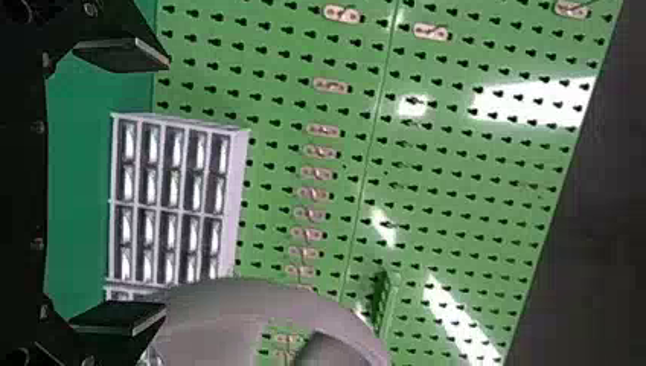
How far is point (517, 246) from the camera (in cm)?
83.8

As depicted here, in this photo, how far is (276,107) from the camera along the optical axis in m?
0.734

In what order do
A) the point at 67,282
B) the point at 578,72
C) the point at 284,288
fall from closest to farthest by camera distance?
1. the point at 284,288
2. the point at 67,282
3. the point at 578,72

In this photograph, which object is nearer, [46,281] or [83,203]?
[46,281]

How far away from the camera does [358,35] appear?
2.330 ft

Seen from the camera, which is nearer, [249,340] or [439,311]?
[249,340]

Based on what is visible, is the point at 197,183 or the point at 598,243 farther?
the point at 598,243

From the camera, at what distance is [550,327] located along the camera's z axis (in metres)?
0.983

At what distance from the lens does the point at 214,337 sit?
22.5 centimetres

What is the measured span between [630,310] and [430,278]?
67.4 cm

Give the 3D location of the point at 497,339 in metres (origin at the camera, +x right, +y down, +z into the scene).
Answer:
(0.481, 0.422, 0.895)

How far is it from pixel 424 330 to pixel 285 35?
2.657ft

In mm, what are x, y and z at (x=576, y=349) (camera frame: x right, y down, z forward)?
(786, 508, 1007)

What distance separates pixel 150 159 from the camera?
0.596 meters

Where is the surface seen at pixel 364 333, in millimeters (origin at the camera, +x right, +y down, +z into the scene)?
(31, 109, 242)

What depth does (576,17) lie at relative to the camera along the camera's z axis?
0.725m

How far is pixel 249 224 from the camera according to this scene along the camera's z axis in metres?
0.790

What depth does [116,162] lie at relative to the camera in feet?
1.951

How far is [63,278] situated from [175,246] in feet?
0.576

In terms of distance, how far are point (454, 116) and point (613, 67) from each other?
44.0 cm

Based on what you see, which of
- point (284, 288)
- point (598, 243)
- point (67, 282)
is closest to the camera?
point (284, 288)

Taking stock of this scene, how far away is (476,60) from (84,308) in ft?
3.086

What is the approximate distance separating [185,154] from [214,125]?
4.07 inches
